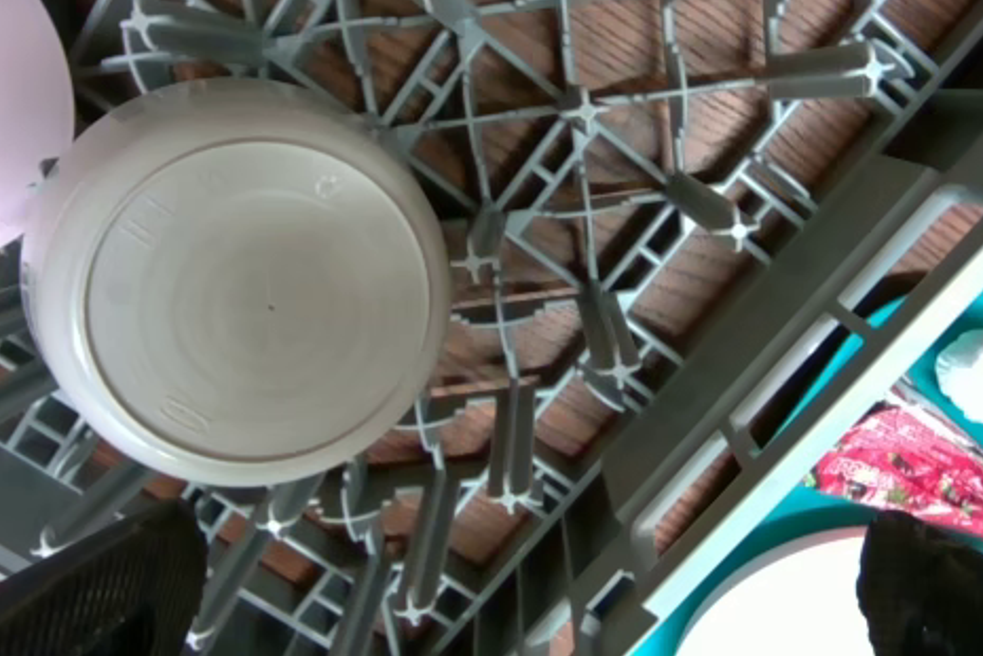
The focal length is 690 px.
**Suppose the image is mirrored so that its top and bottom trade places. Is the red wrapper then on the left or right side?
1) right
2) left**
1

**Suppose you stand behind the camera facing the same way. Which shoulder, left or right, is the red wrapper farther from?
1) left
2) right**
1

